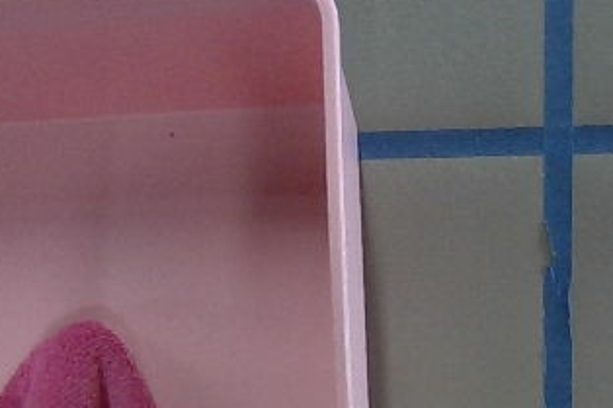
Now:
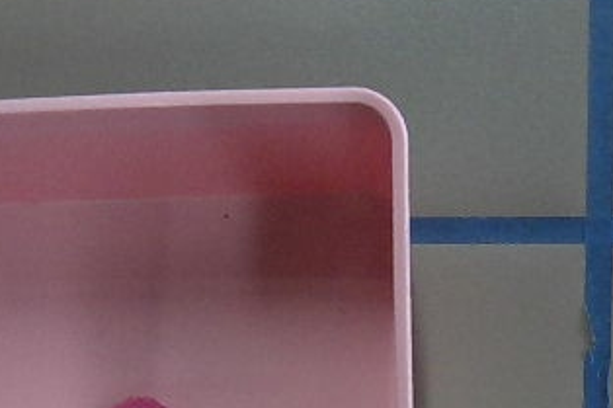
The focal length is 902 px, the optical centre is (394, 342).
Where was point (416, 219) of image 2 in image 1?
[368, 134]
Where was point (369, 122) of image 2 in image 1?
[300, 6]
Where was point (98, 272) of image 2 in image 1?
[42, 196]
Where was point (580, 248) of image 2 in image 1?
[538, 160]
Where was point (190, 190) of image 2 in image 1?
[133, 107]
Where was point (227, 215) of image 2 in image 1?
[173, 134]
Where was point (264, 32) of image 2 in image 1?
out of view
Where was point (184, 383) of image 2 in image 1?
[132, 309]
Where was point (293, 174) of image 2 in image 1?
[236, 83]
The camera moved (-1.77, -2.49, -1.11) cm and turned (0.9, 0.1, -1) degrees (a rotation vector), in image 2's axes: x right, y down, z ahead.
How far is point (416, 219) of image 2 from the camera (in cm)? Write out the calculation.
Match in image 1: (368, 134)
Lens distortion: small
Without the rotation = (368, 134) rotated by (-0.9, -0.1, 1) degrees = (370, 148)
Parallax in y = 148 - 219 = -71 px
Pixels from centre = 148 - 342 = -194 px
Depth = (focal length · move down - pixels from centre · move ahead) / parallax = (902 · (-2.49) - (-194) · (-1.11)) / (-71) = (-2245.98 - 215.34) / (-71) = -2461.32 / (-71) = 34.7 cm
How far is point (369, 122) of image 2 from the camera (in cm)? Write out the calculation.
Match in image 1: (300, 6)
Lens distortion: small
Without the rotation = (300, 6) rotated by (-0.9, -0.1, 1) degrees = (305, 20)
Parallax in y = 20 - 122 = -102 px
Pixels from centre = 20 - 342 = -322 px
Depth = (focal length · move down - pixels from centre · move ahead) / parallax = (902 · (-2.49) - (-322) · (-1.11)) / (-102) = (-2245.98 - 357.42) / (-102) = -2603.4 / (-102) = 25.5 cm
